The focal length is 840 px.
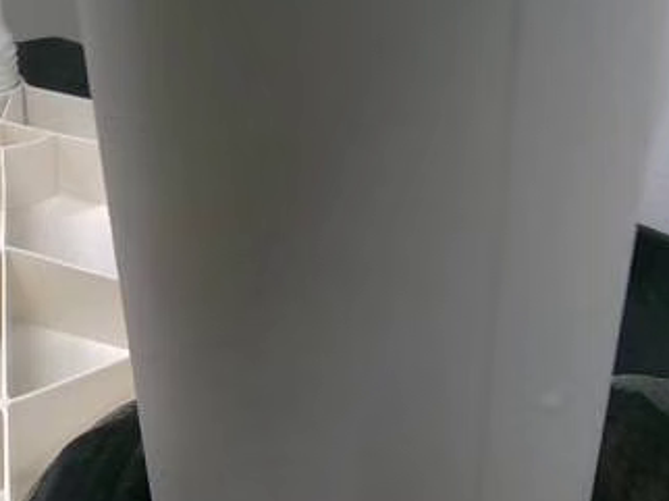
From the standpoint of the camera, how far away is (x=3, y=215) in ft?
1.21

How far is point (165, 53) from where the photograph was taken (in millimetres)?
55

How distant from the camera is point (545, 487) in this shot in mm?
62

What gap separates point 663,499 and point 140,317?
0.153 feet

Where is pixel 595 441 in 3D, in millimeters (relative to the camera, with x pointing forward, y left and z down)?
(67, -21, 15)

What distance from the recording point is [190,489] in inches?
2.47

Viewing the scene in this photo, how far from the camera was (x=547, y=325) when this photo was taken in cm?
5.7

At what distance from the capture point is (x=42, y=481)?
6.9cm

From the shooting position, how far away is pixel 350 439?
0.186 feet

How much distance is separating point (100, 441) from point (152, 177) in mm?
28

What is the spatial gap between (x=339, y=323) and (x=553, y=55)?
0.02 m

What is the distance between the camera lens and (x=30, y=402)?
0.26 metres

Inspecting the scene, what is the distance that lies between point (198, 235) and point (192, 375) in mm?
10

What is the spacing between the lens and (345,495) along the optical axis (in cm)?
5.8

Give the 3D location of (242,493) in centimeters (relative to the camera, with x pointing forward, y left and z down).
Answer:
(6.0, 0.7, 1.8)

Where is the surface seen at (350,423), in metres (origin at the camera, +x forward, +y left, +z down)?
(0.056, -0.001, 0.012)

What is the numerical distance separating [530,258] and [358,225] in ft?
0.04

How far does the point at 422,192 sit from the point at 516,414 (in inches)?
0.70
